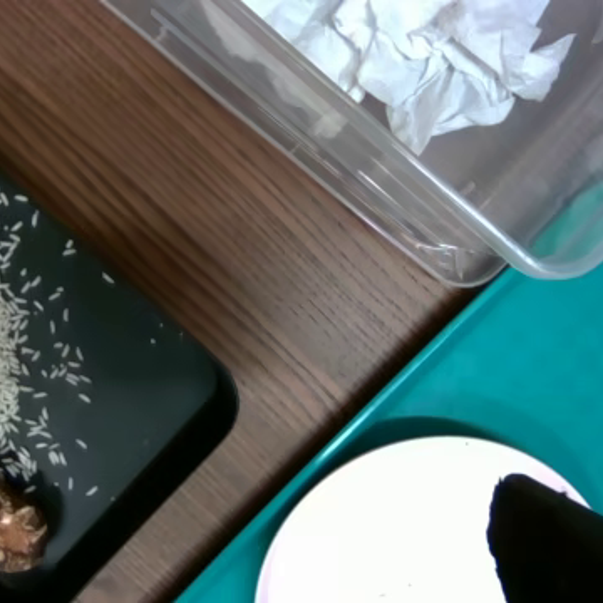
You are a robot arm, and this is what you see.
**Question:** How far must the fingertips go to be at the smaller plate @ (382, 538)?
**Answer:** 0.228 metres

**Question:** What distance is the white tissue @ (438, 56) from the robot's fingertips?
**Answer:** 0.212 metres

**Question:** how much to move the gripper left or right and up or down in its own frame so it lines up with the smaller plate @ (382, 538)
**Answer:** 0.080 metres right / 0.167 metres down

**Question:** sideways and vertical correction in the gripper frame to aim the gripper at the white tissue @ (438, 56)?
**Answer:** 0.088 metres right / 0.065 metres up

